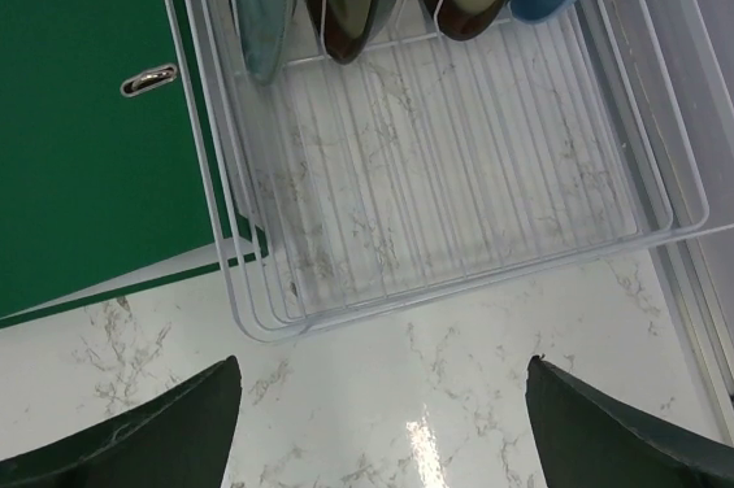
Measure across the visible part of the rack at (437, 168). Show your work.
Physical size ≈ 36.9 cm
Edges: (218, 167), (729, 102)
Apparent size = √((729 − 218)² + (167 − 102)²) = 515 px
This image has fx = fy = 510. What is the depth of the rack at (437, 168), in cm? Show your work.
Distance = focal length × physical size / apparent size = 510 × 36.9 / 515 = 36.5 cm
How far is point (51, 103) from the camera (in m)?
0.343
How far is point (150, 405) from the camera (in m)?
0.110
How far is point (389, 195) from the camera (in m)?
0.398
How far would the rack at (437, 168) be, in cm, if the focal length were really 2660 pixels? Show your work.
Distance = focal length × physical size / apparent size = 2660 × 36.9 / 515 = 190.6 cm
